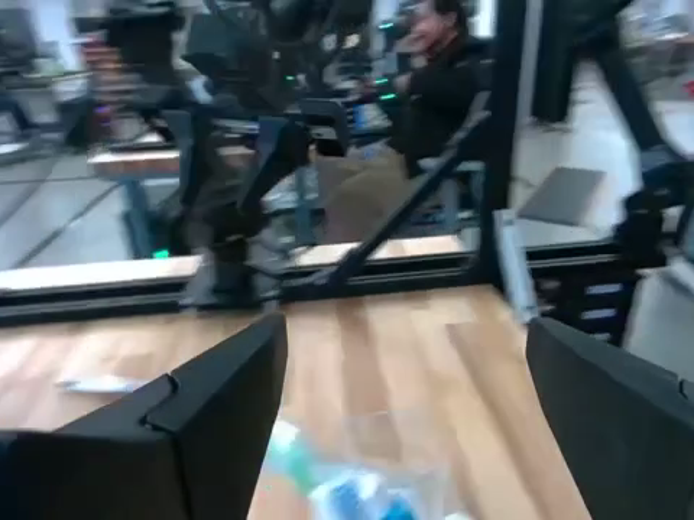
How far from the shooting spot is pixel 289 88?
39.8cm

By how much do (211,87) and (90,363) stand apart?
35.3cm

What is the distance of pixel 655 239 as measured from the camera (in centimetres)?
65.5

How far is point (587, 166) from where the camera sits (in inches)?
158.47

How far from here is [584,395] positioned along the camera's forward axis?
0.268ft

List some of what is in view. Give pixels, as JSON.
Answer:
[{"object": "station", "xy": [352, 477]}]

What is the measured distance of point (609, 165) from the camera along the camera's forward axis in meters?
3.965

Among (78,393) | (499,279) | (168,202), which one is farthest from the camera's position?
(168,202)

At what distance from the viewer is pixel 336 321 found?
60.1cm

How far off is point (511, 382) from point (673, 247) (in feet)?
1.290

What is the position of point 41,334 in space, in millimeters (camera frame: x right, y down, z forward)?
(-388, 95, 607)

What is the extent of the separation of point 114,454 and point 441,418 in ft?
1.396

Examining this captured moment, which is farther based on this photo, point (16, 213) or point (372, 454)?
point (16, 213)

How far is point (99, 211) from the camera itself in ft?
12.302

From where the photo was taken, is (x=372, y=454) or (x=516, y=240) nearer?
(x=372, y=454)

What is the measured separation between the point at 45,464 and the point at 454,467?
1.307ft

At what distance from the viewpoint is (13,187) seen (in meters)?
4.335

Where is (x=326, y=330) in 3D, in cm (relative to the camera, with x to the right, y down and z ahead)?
(-2.5, 8.7, 58.5)
